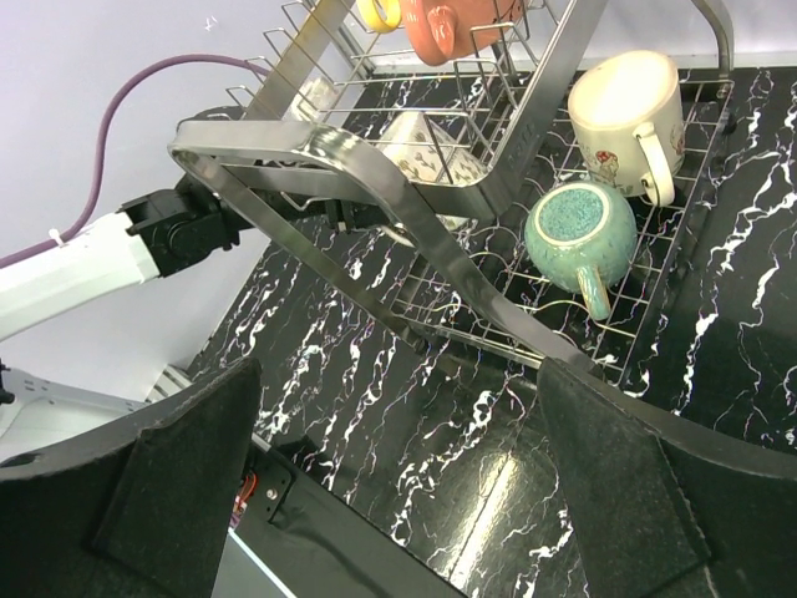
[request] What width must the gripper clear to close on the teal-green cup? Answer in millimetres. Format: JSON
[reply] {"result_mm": 112}
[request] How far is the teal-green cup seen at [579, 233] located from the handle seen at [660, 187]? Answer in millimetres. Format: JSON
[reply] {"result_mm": 92}
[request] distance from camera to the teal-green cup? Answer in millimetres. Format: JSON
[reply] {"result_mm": 459}
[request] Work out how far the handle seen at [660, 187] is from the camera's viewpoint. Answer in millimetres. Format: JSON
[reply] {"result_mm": 463}
